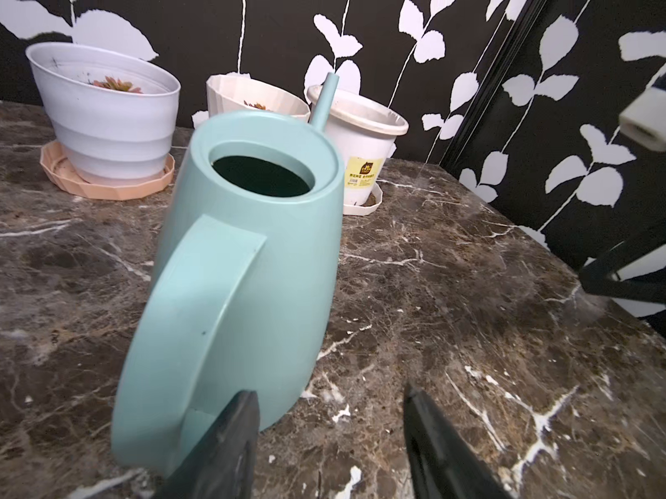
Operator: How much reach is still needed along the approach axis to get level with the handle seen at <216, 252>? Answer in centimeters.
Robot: Still 3.3 cm.
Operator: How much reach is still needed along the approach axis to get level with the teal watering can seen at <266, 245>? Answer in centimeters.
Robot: Still 4.8 cm.
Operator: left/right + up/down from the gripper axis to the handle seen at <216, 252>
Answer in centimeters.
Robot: Shift 4.4 cm left and 3.6 cm up.
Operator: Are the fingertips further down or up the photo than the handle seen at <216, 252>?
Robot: In the photo, the fingertips appear further down.
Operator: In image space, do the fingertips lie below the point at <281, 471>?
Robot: No.
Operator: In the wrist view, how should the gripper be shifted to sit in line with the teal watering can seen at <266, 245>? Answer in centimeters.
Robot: Jog 2.8 cm left and 3.1 cm up.
